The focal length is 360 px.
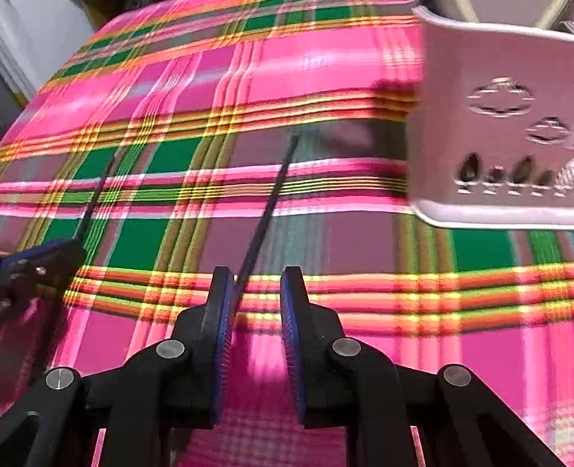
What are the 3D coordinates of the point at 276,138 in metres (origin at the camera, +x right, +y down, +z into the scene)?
(-0.007, -0.064, 0.240)

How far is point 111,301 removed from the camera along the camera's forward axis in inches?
7.67

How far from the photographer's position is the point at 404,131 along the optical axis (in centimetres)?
22.1

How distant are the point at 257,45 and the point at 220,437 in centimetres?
32.5

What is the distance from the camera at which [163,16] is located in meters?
0.451

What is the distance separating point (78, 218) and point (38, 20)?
3.938ft

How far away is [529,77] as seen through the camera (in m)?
0.101

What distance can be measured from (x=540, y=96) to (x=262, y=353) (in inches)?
6.35

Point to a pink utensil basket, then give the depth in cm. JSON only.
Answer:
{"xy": [544, 122], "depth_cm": 11.5}

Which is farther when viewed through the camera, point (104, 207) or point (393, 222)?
point (104, 207)

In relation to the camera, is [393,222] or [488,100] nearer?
[488,100]

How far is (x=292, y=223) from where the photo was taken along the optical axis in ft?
0.653

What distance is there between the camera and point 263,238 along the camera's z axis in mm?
198

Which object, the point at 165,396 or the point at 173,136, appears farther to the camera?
the point at 173,136

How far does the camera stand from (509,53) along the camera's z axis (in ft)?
0.314

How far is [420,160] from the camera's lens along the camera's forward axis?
19.3 centimetres

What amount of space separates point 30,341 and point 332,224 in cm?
20.6

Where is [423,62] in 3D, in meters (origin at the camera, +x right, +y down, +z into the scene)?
(0.055, -0.064, 0.123)
